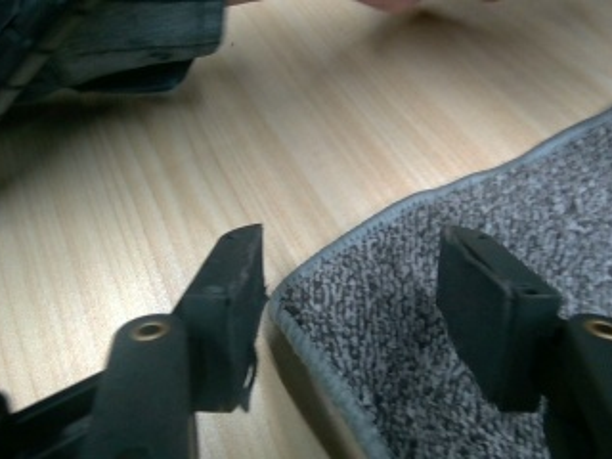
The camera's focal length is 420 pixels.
Please tell me the depth of the camouflage sleeve seen at <104, 37> as seen from the camera. Measure in cm. Just the number.
Answer:
13.1
Please tell me the depth of point <150, 335> as seen from the camera. Measure in cm. Just the number.
Answer:
6.6
Please tell me the depth of point <79, 199> as seen from the camera. Measure in cm. Just the number.
Answer:
13.9
